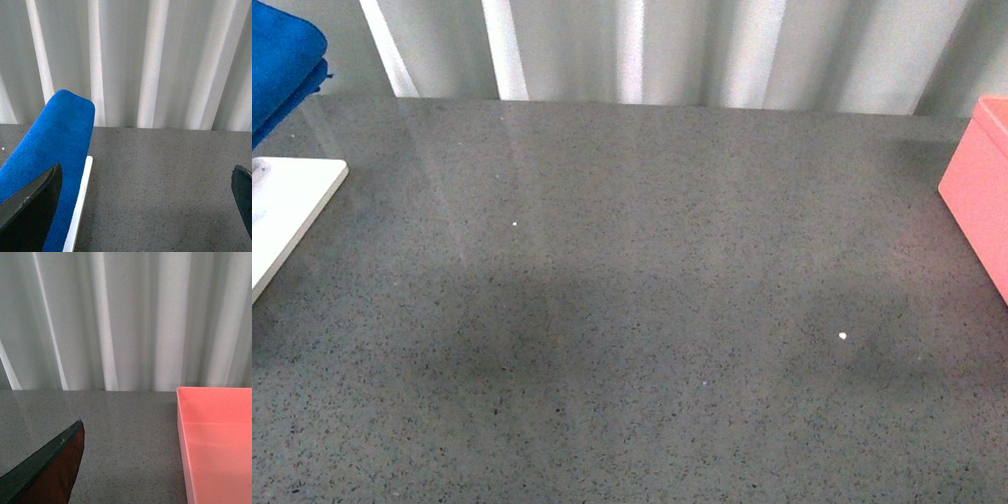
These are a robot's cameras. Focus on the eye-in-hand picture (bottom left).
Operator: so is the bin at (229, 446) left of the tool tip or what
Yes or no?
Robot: no
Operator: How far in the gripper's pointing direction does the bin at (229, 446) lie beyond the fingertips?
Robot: approx. 10.1in
